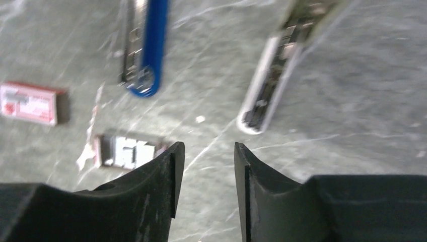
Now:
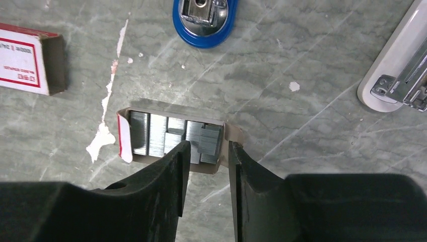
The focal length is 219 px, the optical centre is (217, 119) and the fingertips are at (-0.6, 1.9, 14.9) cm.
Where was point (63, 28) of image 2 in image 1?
[68, 88]
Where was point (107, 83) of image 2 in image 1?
[90, 118]
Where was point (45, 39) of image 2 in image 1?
[57, 94]
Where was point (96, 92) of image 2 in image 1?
[84, 124]
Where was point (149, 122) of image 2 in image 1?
[113, 143]
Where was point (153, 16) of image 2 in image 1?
[116, 81]
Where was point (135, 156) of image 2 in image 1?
[104, 166]
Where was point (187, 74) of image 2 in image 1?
[136, 112]
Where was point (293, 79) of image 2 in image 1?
[199, 114]
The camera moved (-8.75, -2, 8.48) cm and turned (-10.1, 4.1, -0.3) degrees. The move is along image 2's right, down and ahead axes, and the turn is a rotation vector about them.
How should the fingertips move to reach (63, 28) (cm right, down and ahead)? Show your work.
Same point in image 1: (68, 88)
Lens distortion: small
Corrected for the turn = (68, 88) rotated by (10.1, -4.1, 0.3) degrees = (37, 43)
Parallax in x = 37 - 63 = -26 px
Pixels from centre = 37 - 217 = -180 px
Depth = (focal length × move right - pixels from centre × move ahead) / parallax = (219 × (-8.75) - (-180) × 8.48) / (-26) = (-1916.25 - (-1526.4)) / (-26) = -389.85 / (-26) = 15.0 cm
Right of the camera ≈ -10.7 cm
Down from the camera ≈ -6.3 cm
From the fingertips = (right, down, depth) - fingertips = (-10.7, -6.3, 15.0) - (-0.6, 1.9, 14.9) = (-10.1, -8.2, 0.1) cm
Would closing now pinch that exact spot? no
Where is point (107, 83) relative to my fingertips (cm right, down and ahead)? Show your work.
Same point in image 1: (90, 118)
Lens distortion: small
Corrected for the turn = (90, 118) rotated by (10.1, -4.1, 0.3) degrees = (66, 77)
Parallax in x = 66 - 107 = -41 px
Pixels from centre = 66 - 217 = -151 px
Depth = (focal length × move right - pixels from centre × move ahead) / parallax = (219 × (-8.75) - (-151) × 8.48) / (-41) = (-1916.25 - (-1280.48)) / (-41) = -635.77 / (-41) = 15.5 cm
Right of the camera = (x - centre x) × depth / focal length = (107 - 217) × 15.5 / 219 = -7.8 cm
Down from the camera = (y - centre y) × depth / focal length = (83 - 119) × 15.5 / 219 = -2.5 cm
From the fingertips = (right, down, depth) - fingertips = (-7.8, -2.5, 15.5) - (-0.6, 1.9, 14.9) = (-7.2, -4.4, 0.6) cm
Would closing now pinch that exact spot? no
